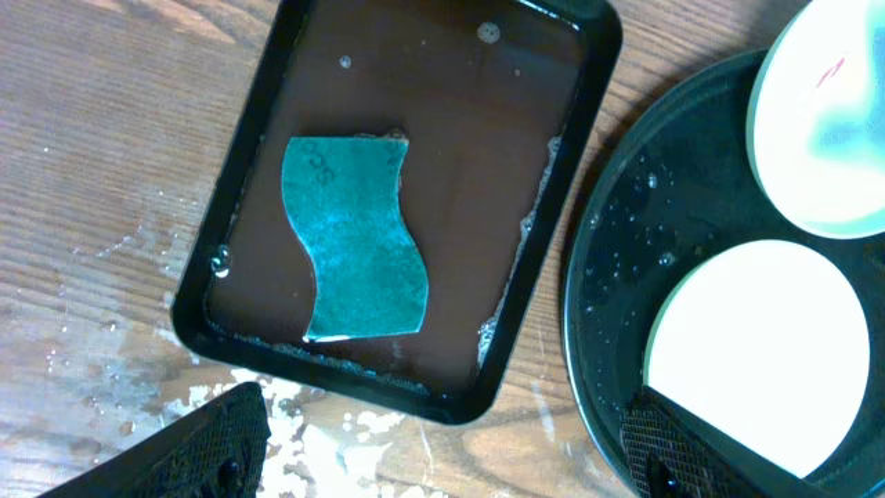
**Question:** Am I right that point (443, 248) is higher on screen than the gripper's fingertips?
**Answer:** yes

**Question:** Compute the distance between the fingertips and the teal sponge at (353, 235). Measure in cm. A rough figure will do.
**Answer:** 20 centimetres

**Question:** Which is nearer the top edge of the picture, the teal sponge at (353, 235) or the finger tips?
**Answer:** the teal sponge at (353, 235)

